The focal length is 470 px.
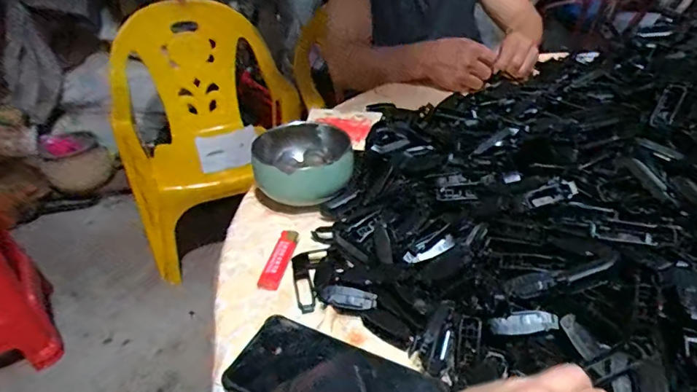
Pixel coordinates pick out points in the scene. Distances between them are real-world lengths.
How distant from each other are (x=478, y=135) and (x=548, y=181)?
103mm

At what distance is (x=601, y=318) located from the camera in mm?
337

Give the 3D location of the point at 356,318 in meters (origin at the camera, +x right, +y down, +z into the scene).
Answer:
(0.007, 0.111, 0.426)

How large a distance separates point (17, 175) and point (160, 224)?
2.878 feet

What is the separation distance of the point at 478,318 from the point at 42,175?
2081 mm

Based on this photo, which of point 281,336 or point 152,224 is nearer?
point 281,336

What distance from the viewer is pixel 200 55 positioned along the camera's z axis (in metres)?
1.550

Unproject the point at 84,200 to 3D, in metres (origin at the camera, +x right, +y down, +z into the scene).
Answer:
(-1.106, 0.020, 1.971)

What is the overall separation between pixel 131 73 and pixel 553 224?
179.7 centimetres

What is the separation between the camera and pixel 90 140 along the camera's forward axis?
220.7cm

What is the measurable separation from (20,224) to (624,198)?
2156mm

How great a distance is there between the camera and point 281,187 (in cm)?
52.8

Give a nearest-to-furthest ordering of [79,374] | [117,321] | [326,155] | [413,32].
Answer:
1. [326,155]
2. [413,32]
3. [79,374]
4. [117,321]

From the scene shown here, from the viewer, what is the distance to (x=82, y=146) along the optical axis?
74.93 inches

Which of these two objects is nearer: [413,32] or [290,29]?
[413,32]

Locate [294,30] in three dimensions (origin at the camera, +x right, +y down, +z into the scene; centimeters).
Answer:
(-24.8, -75.8, 214.7)

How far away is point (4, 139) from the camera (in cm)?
206.4

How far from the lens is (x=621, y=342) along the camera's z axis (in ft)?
1.072

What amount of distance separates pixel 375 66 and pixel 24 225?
5.416 feet

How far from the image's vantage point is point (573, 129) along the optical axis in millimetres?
446

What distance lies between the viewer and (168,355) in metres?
1.354

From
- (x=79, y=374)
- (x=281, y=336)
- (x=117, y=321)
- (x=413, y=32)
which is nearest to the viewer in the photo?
(x=281, y=336)

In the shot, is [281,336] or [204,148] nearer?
[281,336]
